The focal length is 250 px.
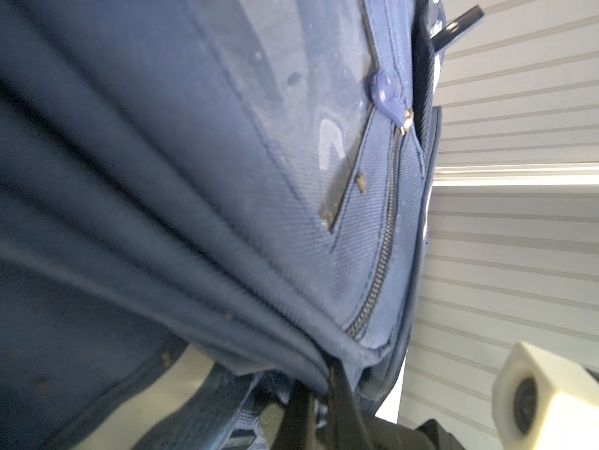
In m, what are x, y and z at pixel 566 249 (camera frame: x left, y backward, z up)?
(-0.598, -0.515, -0.052)

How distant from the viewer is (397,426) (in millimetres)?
120

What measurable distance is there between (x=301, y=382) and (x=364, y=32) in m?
0.122

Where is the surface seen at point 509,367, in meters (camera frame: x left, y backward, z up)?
(-0.088, -0.098, -0.055)

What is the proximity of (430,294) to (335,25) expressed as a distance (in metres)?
0.710

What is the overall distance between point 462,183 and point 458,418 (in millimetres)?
553

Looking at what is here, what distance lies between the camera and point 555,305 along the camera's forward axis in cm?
50.1

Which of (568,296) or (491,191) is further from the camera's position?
(491,191)

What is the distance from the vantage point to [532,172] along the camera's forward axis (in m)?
0.580

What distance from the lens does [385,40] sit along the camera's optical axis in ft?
0.370

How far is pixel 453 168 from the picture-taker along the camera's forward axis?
2.267ft

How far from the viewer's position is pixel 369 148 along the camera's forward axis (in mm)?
107

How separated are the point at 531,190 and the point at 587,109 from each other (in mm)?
222

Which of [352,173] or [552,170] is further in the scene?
[552,170]

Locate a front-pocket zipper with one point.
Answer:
(381, 257)

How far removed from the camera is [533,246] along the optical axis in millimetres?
552

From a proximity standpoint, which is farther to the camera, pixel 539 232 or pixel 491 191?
pixel 491 191

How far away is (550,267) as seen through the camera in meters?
0.523
